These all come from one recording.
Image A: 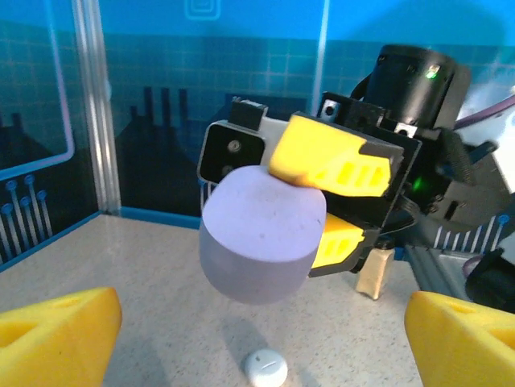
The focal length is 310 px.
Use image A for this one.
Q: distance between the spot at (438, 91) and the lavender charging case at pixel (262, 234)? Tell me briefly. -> Roughly 20.3 centimetres in a straight line.
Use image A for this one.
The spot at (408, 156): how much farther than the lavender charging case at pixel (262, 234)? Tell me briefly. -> By about 6.9 centimetres.
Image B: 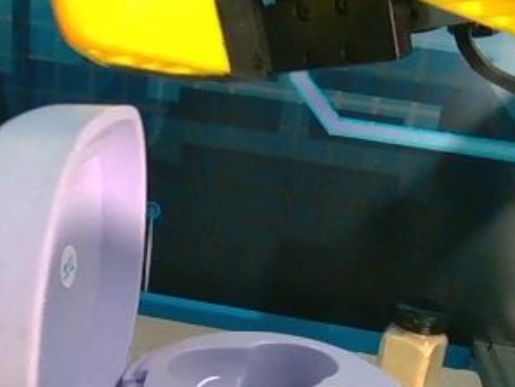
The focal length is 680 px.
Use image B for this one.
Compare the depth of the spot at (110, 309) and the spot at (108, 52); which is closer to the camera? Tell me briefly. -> Should be the spot at (110, 309).
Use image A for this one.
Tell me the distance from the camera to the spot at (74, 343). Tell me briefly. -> Roughly 7.1 centimetres from the viewpoint.
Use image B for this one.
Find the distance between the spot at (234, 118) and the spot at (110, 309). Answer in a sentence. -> I get 61.5 centimetres.
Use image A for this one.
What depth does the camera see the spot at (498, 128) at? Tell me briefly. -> About 25.8 centimetres from the camera.
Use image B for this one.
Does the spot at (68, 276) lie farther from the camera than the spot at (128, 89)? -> No.
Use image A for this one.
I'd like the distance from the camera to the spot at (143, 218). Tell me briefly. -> Depth: 80.9 centimetres.
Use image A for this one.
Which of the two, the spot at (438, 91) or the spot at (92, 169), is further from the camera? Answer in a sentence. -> I think the spot at (92, 169).
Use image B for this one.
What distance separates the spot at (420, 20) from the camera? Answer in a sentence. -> The depth is 20.3 centimetres.
